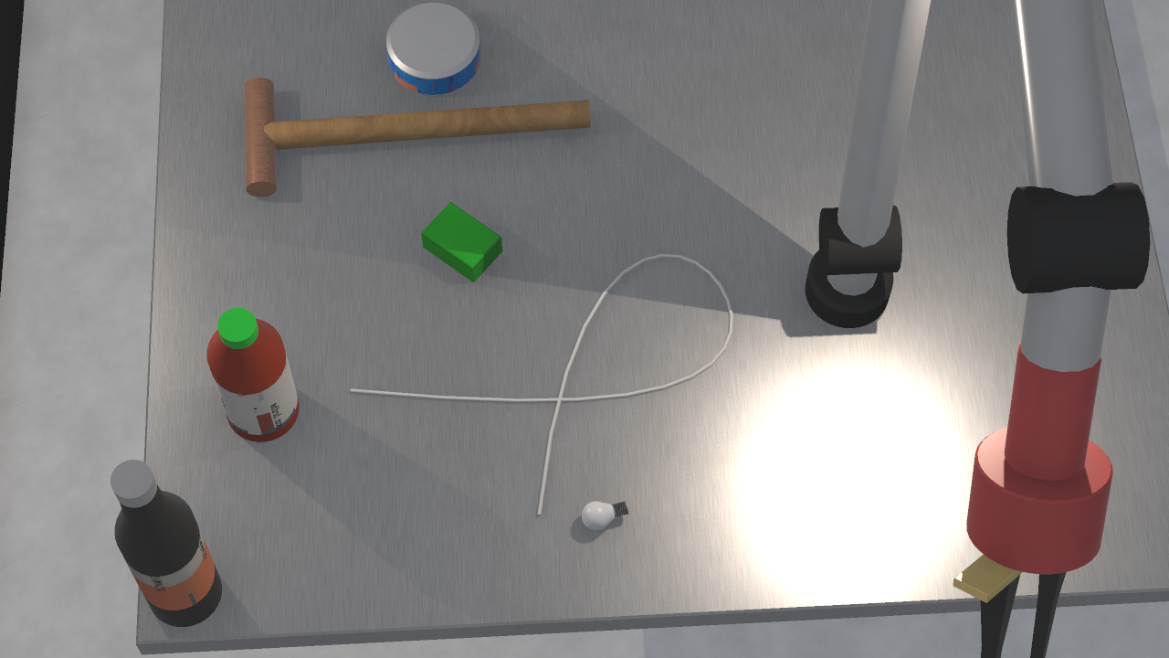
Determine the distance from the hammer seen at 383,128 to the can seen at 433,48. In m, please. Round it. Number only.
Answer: 0.1
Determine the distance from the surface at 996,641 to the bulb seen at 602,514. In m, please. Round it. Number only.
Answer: 0.5
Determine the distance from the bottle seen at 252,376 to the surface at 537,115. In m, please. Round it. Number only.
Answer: 0.4
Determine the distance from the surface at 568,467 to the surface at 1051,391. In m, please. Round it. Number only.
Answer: 0.7
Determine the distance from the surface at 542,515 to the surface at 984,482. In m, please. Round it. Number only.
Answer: 0.6
